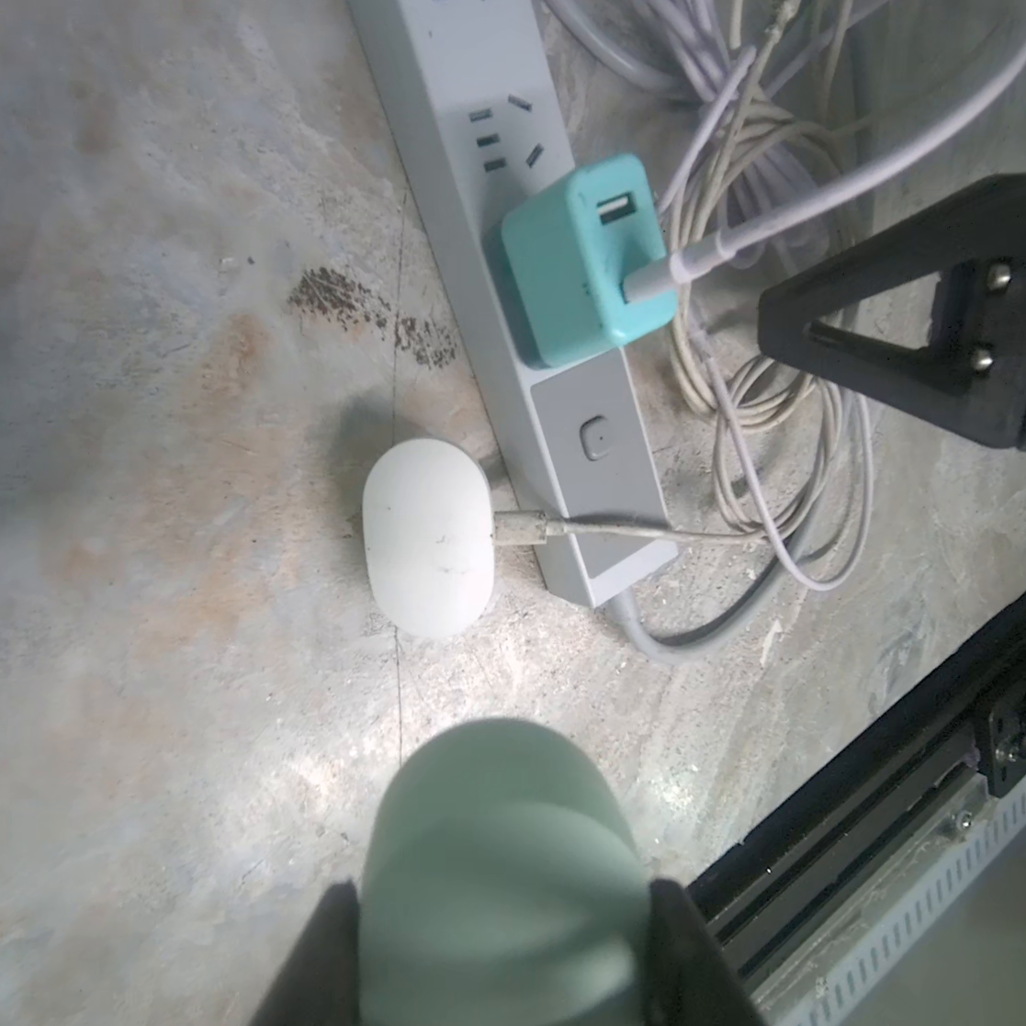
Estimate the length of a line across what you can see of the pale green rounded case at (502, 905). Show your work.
Actual span ≈ 3.8 cm
Edge pixels: (360, 905), (648, 905)
Span in the image = 648 − 360 = 288 px
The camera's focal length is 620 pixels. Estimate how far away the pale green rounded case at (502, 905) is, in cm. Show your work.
Distance from the camera = focal length × actual span ÷ span in the image = 620 × 3.8 ÷ 288 = 8.2 cm
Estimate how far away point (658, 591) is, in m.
0.272
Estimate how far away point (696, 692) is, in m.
0.289
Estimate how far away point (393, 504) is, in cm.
18.6
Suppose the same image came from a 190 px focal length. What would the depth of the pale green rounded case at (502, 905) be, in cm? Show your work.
Distance from the camera = focal length × actual span ÷ span in the image = 190 × 3.8 ÷ 288 = 2.5 cm
